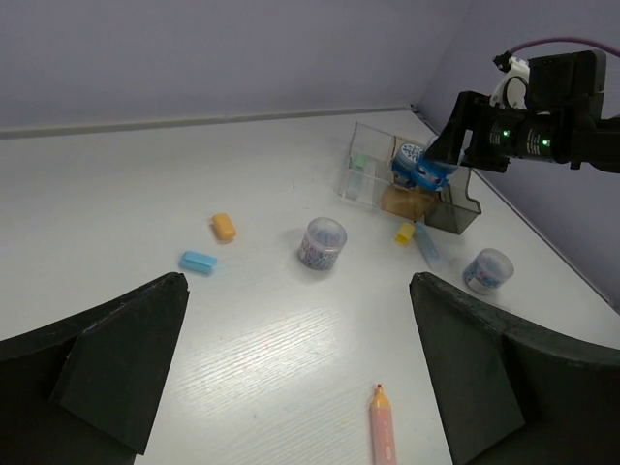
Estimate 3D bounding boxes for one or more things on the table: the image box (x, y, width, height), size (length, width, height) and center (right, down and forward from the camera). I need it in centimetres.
- clear plastic jar: [297, 217, 50, 53], [5.5, 5.2, 5.4], [1.5, 2.1, 54.3] cm
- orange block: [212, 213, 24, 27], [4.2, 2.4, 1.5], [-12.4, -0.5, 54.2] cm

